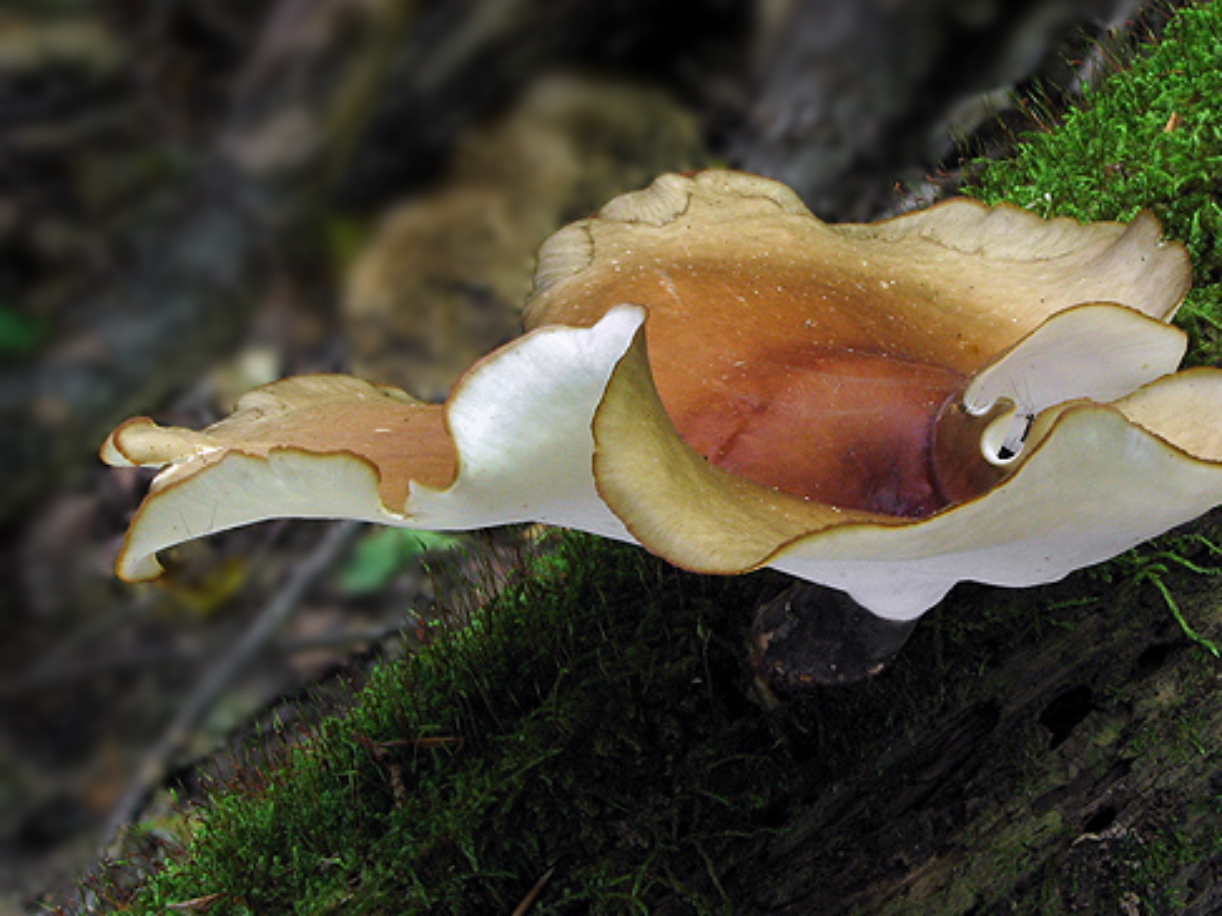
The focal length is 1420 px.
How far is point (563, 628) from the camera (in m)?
0.19
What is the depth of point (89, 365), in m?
0.32
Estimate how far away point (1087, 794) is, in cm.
17.0
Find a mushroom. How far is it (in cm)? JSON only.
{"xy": [786, 402], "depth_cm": 15.6}
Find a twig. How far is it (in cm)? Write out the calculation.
Position in the image: (227, 673)
Endpoints: (101, 846), (350, 520)
Span in pixels = √((350 - 101)² + (846 - 520)²) = 410 px
True span ≈ 9.0 cm
Distance = focal length · true span / span in pixels = 1420 · 9.0 / 410 = 31.2 cm
